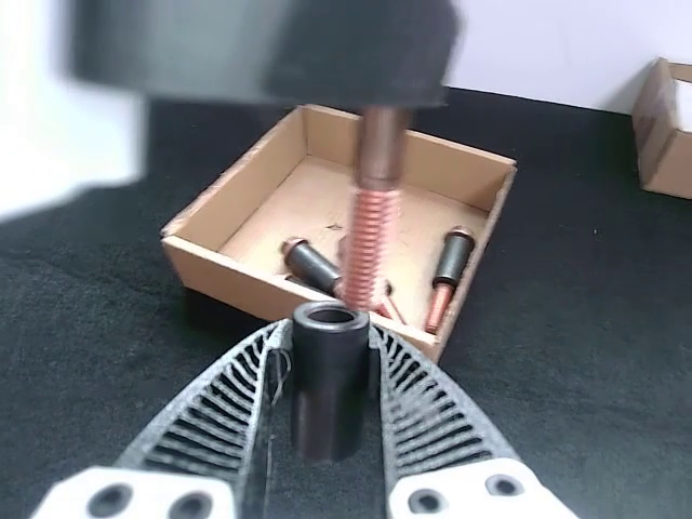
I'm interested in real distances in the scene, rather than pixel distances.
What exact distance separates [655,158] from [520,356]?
0.193m

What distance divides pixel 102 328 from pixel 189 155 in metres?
0.164

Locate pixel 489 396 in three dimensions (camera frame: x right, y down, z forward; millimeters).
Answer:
(75, 74, 250)

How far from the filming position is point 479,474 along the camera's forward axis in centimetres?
7.9

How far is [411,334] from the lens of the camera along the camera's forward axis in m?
0.227

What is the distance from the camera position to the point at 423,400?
3.90 inches

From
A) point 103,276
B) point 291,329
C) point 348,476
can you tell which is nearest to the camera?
point 291,329

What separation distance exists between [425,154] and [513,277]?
100 millimetres

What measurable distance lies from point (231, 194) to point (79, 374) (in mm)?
132

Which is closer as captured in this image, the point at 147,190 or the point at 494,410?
the point at 494,410

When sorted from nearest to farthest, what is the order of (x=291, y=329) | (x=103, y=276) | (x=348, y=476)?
(x=291, y=329) → (x=348, y=476) → (x=103, y=276)

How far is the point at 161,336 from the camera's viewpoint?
27.7cm

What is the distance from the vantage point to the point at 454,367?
26.2cm

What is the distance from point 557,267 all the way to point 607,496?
13.8cm

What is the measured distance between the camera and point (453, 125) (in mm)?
429

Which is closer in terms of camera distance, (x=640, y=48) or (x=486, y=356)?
(x=486, y=356)

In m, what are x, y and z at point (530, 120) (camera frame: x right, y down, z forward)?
(0.165, -0.114, 0.430)

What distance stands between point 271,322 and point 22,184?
233mm

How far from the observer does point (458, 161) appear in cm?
32.7

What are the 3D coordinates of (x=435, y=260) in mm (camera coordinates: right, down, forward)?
(60, 5, 310)

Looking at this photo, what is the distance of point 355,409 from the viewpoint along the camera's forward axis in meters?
0.124

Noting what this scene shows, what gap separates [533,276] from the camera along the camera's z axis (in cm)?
30.6
